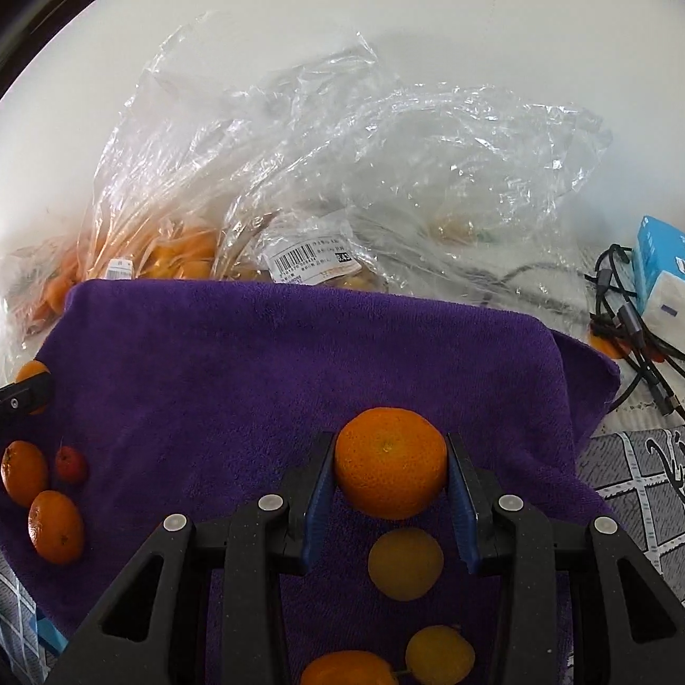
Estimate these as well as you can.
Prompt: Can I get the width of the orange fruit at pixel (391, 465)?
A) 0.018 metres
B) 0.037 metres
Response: B)

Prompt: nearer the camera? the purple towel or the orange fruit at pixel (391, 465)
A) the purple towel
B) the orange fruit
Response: B)

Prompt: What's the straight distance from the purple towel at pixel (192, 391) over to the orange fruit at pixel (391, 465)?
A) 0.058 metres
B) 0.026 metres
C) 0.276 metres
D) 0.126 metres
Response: D)

